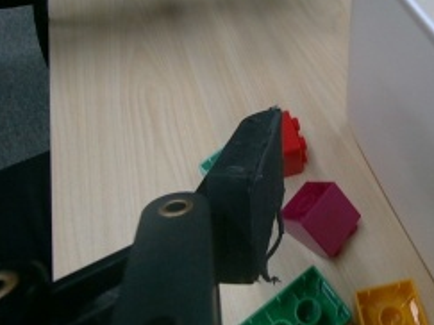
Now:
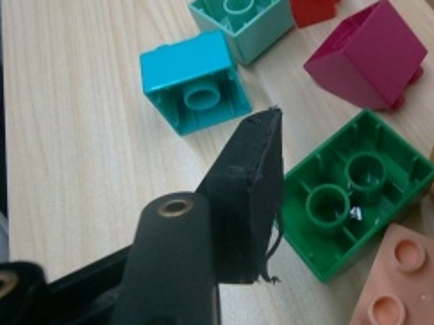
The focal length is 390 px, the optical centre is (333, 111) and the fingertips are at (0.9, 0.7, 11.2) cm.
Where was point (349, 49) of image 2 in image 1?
[309, 218]
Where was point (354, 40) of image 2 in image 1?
[313, 210]
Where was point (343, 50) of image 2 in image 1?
[303, 223]
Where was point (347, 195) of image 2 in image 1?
out of view
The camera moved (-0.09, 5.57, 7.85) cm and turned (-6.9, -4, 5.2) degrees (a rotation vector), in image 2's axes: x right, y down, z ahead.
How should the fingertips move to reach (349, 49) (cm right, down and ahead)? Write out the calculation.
Same point in image 1: (309, 218)
Lens distortion: small
Corrected for the turn = (309, 218) rotated by (6.9, 4, -5.2) degrees = (344, 169)
Parallax in y = 169 - 49 = 120 px
Pixels from centre = 169 - 111 = 58 px
Depth = (focal length * move down - pixels from centre * move ahead) / parallax = (390 * 5.57 - 58 * 7.85) / 120 = (2172.3 - 455.3) / 120 = 1717 / 120 = 14.3 cm
Right of the camera = (x - centre x) * depth / focal length = (349 - 333) * 14.3 / 390 = 0.6 cm
Down from the camera = (y - centre y) * depth / focal length = (49 - 111) * 14.3 / 390 = -2.3 cm
Offset = (right, down, depth) - fingertips = (0.6, -2.3, 14.3) - (0.9, 0.7, 11.2) = (-0.3, -3.0, 3.1) cm
Would closing now pinch that exact spot? no
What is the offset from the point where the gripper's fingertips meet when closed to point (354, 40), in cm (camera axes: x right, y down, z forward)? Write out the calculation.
Same point in image 1: (313, 210)
Lens distortion: small
Corrected for the turn = (313, 210) rotated by (6.9, 4, -5.2) degrees = (347, 161)
Parallax in y = 161 - 40 = 121 px
Pixels from centre = 161 - 111 = 50 px
Depth = (focal length * move down - pixels from centre * move ahead) / parallax = (390 * 5.57 - 50 * 7.85) / 121 = (2172.3 - 392.5) / 121 = 1779.8 / 121 = 14.7 cm
Right of the camera = (x - centre x) * depth / focal length = (354 - 333) * 14.7 / 390 = 0.8 cm
Down from the camera = (y - centre y) * depth / focal length = (40 - 111) * 14.7 / 390 = -2.7 cm
Offset = (right, down, depth) - fingertips = (0.8, -2.7, 14.7) - (0.9, 0.7, 11.2) = (-0.1, -3.4, 3.5) cm
Would closing now pinch that exact spot? no
